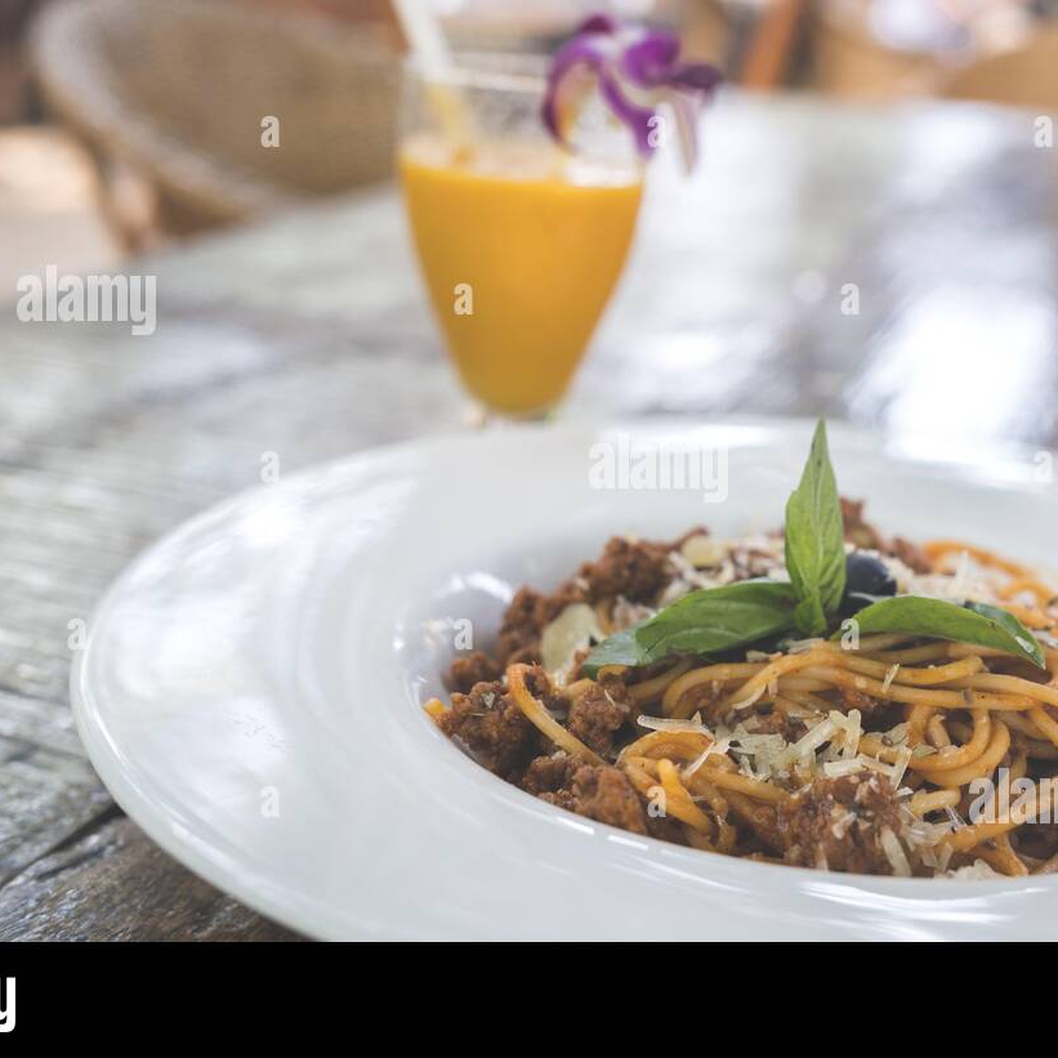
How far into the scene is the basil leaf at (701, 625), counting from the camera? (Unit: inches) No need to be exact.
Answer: roughly 19 inches
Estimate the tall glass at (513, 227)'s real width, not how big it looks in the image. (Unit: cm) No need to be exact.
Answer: roughly 7 centimetres
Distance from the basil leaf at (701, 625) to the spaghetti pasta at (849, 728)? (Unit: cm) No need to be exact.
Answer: roughly 4 centimetres
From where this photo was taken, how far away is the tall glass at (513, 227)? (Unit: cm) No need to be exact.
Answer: roughly 68 centimetres
